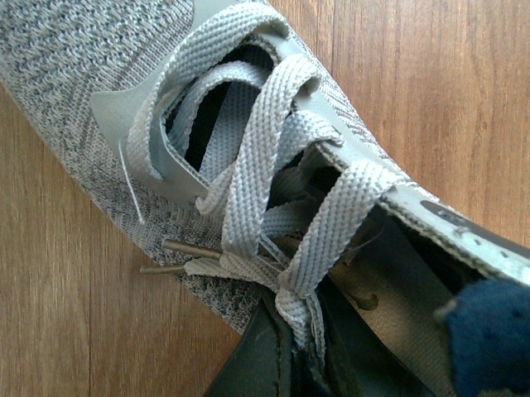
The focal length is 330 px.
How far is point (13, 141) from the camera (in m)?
0.11
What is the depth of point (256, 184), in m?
0.06
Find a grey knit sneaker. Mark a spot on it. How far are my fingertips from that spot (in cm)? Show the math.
Where the fingertips would meet: pixel (293, 272), depth ≈ 10.2 cm
Grey knit sneaker: pixel (190, 113), depth ≈ 7.2 cm
Forward = object depth − fingertip depth = 7.2 − 10.2 = -3.0 cm
Right of the fingertips ≈ -2.5 cm
Down from the fingertips ≈ -4.1 cm
Total distance = √(forward² + right² + down²) = √((-3.0)² + (-2.5)² + (-4.1)²) = 5.7 cm
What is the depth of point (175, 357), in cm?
12.1
